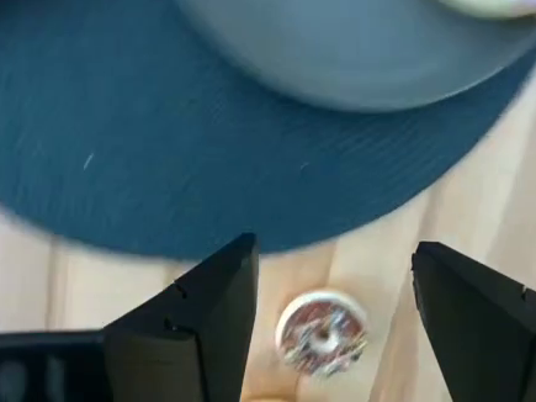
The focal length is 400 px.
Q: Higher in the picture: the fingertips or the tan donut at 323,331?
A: The fingertips are higher in the picture.
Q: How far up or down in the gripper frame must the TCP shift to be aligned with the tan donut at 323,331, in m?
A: Move the gripper 0.089 metres down.
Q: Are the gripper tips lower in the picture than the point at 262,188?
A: Yes.
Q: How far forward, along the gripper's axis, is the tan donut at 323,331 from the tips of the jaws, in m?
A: Around 0.074 metres forward.
